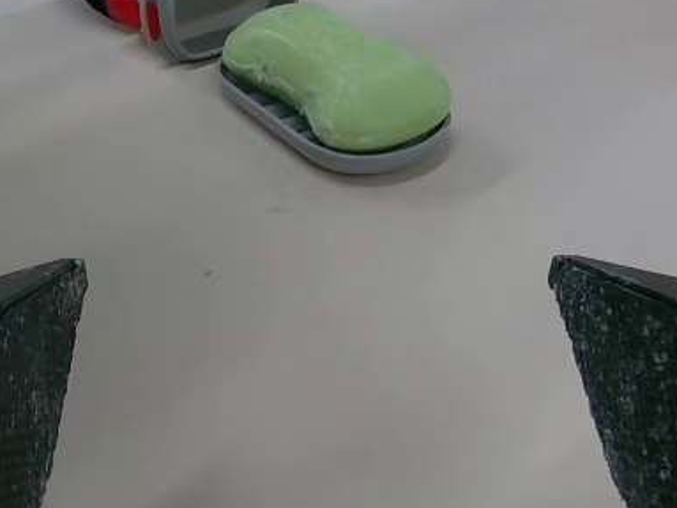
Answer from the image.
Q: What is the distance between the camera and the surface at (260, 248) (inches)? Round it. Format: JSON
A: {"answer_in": 8}
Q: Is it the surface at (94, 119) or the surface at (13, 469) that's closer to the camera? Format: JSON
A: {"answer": "surface at (13, 469)"}
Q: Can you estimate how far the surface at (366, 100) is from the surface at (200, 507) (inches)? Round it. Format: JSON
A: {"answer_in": 5}
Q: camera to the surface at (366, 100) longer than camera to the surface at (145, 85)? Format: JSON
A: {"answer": false}
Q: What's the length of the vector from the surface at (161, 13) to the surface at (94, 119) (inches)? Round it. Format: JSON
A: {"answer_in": 2}
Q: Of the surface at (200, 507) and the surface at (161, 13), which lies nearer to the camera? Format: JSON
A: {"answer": "surface at (200, 507)"}
